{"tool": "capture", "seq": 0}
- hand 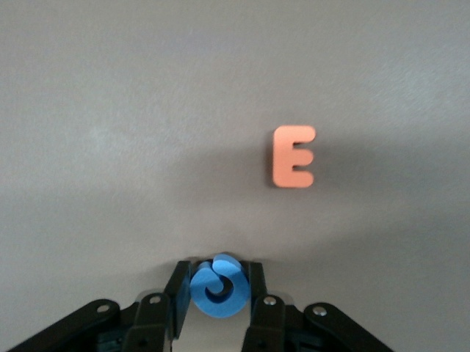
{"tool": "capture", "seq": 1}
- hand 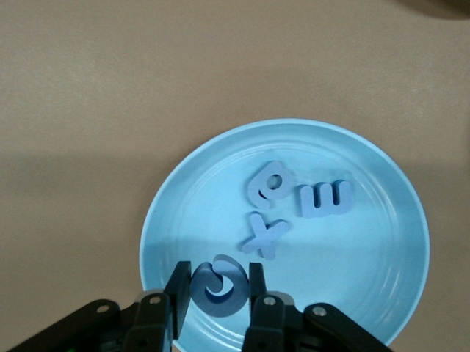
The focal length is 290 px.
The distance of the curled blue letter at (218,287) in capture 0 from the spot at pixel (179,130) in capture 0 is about 8.6 centimeters.
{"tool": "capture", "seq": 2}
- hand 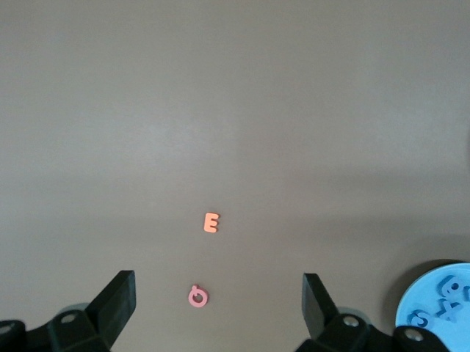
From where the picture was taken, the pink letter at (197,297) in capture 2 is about 49.1 centimeters away.
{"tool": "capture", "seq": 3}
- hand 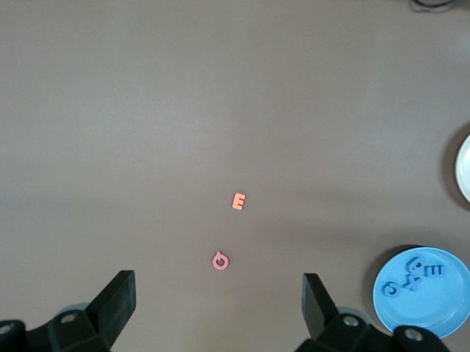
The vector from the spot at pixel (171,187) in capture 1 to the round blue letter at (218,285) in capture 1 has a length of 7.0 centimeters.
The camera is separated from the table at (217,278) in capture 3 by 60.7 centimeters.
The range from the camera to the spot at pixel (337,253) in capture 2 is 45.8 centimeters.
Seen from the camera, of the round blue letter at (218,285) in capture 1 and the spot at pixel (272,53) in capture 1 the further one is the spot at pixel (272,53) in capture 1.
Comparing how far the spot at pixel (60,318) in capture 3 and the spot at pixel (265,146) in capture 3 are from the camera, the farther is the spot at pixel (265,146) in capture 3.
